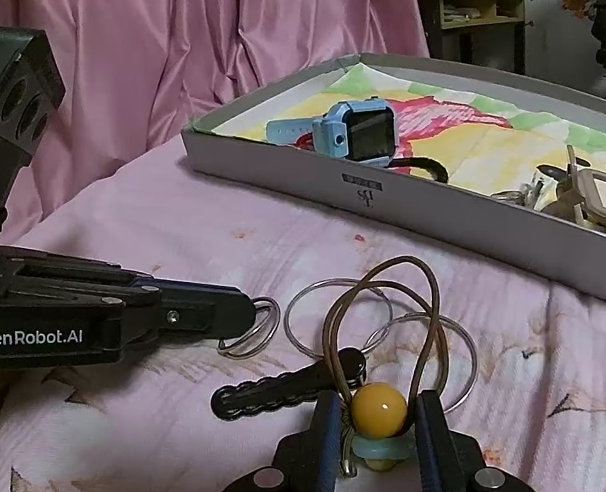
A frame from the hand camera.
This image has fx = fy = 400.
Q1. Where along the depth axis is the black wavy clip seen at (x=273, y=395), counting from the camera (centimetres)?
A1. 12.8 cm

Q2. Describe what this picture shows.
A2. A gripper is at a beaded item with brown cord loops on a pink cloth, with metal rings and a black wavy-edged item nearby, another robot arm at the left, and a grey-sided tray of small items behind.

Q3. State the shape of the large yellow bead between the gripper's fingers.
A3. The large yellow bead is round, like a ball.

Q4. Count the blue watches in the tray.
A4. One blue watch.

